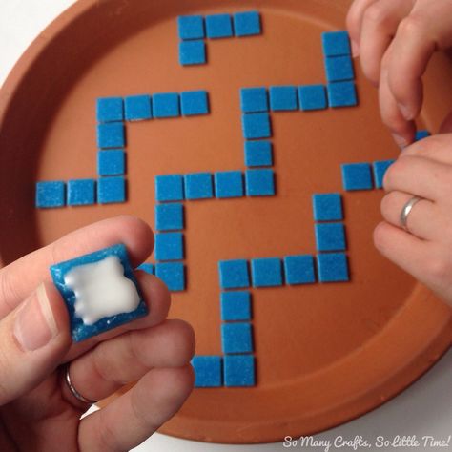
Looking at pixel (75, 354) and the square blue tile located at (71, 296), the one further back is pixel (75, 354).
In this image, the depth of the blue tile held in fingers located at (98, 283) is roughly 168 mm.
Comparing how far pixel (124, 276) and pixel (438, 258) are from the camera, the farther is pixel (438, 258).
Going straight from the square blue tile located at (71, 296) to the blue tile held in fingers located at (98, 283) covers 7 mm.
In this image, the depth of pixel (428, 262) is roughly 202 mm.
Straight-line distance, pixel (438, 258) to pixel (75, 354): 112 mm.
